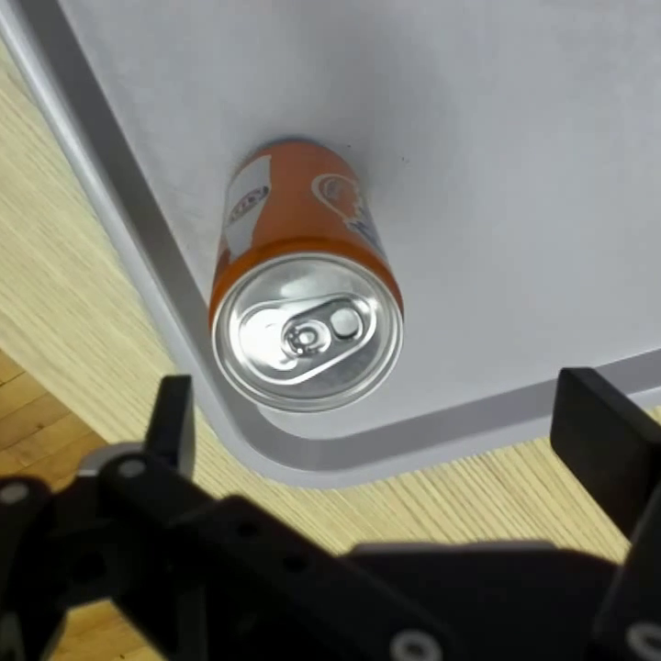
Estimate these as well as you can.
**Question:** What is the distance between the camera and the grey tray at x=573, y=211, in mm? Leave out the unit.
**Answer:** 277

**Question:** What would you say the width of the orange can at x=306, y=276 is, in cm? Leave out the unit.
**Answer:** 5.0

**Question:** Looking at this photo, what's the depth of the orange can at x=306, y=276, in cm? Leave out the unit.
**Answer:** 18.1

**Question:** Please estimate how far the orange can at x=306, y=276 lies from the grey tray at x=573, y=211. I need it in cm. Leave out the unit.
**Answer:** 15.6

